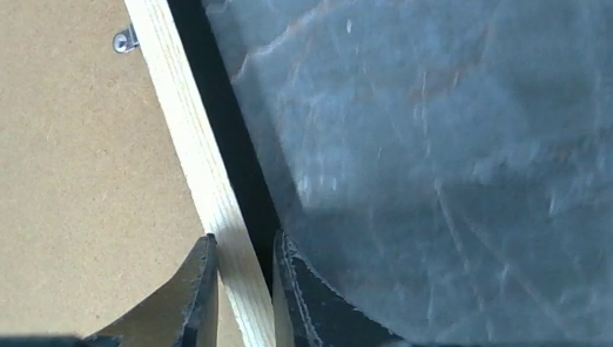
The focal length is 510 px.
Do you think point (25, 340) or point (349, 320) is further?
point (349, 320)

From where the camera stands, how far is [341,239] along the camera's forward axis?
0.510 feet

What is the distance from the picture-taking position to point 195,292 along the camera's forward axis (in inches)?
3.78

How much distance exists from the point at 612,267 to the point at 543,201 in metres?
0.02

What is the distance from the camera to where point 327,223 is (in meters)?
0.16

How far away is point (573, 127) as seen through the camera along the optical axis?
5.12 inches

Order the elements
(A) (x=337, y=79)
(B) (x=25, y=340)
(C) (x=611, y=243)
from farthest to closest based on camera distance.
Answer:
1. (A) (x=337, y=79)
2. (C) (x=611, y=243)
3. (B) (x=25, y=340)

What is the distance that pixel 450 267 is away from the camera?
0.14 metres

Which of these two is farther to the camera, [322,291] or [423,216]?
[423,216]

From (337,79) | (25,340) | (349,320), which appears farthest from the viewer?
(337,79)

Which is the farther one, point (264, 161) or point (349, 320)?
point (264, 161)

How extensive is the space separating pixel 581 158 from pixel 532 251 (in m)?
0.03

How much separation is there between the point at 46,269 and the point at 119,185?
0.188 ft

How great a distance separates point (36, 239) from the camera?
0.662ft

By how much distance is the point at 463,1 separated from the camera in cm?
13.8

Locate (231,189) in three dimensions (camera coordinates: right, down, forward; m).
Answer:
(-0.023, 0.005, 0.154)

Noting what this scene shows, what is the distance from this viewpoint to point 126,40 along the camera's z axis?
0.17 metres

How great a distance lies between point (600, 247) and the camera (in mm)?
130

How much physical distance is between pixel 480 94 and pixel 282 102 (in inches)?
2.24

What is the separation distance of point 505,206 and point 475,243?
1.2 cm

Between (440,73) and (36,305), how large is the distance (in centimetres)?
18.5

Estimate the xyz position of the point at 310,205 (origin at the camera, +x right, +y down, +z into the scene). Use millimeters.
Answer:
(1, 10, 158)

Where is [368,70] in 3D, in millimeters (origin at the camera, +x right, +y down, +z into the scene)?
(17, -29, 148)
